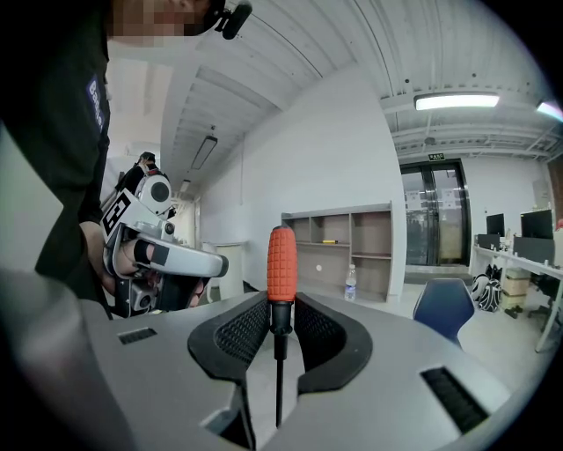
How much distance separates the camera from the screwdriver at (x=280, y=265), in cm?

I'd say 9.9 cm.

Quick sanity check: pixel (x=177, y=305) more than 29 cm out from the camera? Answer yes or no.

No

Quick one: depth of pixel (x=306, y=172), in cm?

About 117.7 cm from the camera.

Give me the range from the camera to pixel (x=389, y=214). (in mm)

Estimated at 724 mm.

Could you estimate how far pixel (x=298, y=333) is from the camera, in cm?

The depth is 8.8 cm.

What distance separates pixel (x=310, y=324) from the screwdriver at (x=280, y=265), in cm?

4.8 cm or so.

